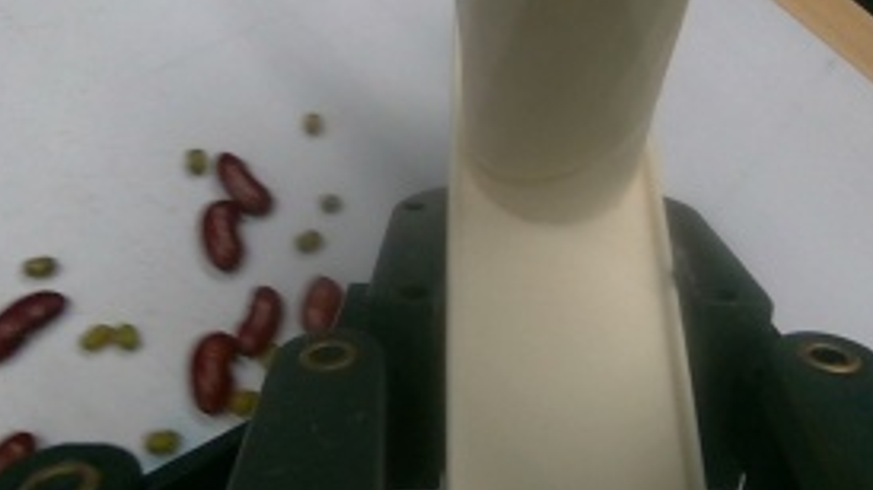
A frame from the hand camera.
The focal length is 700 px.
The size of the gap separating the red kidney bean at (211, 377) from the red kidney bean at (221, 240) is 0.6 inches.
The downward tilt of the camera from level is 55 deg.
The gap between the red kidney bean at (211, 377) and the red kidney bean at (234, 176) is 1.1 inches.
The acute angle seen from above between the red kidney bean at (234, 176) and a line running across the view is 45 deg.
